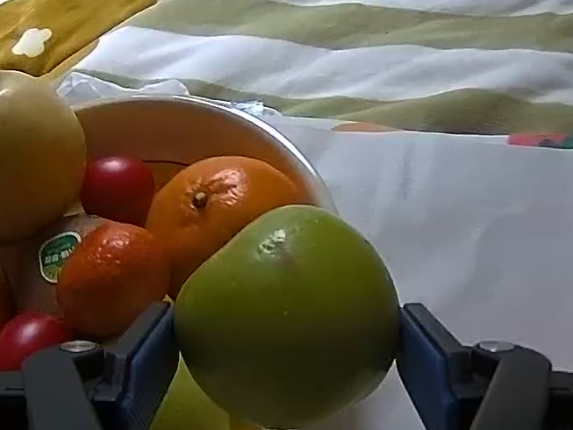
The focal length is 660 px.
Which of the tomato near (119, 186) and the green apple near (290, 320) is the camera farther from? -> the tomato
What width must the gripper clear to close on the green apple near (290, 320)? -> 0.045 m
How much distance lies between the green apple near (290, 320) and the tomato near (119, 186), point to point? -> 0.169 m
